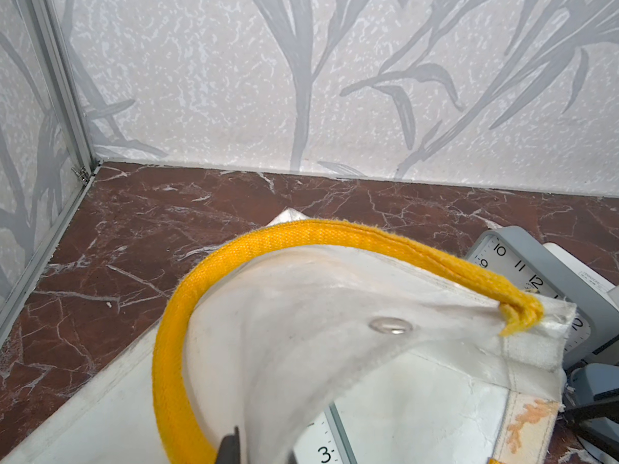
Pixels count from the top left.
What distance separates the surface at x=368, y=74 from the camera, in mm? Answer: Its depth is about 591 mm.
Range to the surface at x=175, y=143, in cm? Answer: Looks like 61.3 cm.
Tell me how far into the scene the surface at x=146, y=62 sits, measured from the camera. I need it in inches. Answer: Roughly 20.7 in.
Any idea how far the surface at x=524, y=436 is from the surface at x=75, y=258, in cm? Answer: I get 50.6 cm.
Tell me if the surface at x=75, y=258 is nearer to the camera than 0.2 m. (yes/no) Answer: no
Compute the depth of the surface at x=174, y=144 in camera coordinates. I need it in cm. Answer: The depth is 61.2 cm.
